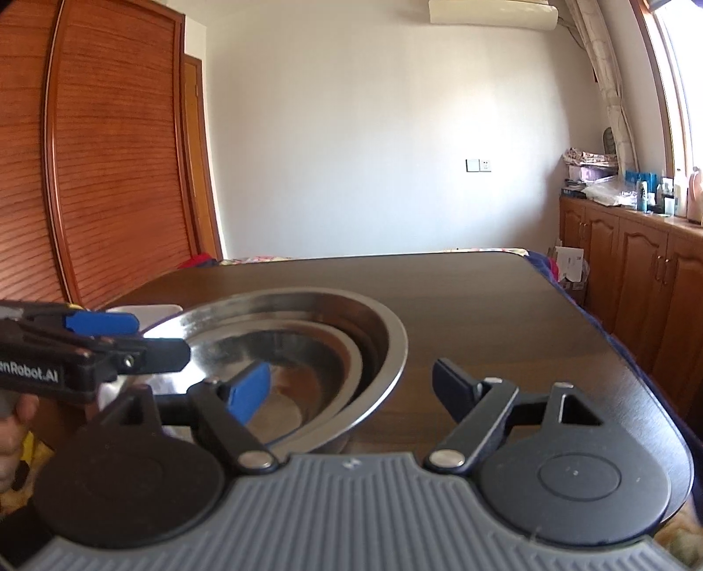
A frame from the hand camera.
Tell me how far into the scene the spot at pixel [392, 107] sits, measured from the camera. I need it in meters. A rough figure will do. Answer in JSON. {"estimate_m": 1.89}
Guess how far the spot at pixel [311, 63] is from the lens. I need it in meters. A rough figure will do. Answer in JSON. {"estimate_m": 1.86}
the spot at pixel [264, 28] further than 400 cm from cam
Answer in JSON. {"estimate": false}
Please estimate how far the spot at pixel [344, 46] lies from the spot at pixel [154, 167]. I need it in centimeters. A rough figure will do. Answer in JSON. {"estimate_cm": 156}
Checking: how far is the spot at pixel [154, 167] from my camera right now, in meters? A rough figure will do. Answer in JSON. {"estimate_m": 1.09}
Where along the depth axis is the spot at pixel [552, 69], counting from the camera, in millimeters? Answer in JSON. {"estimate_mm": 1528}
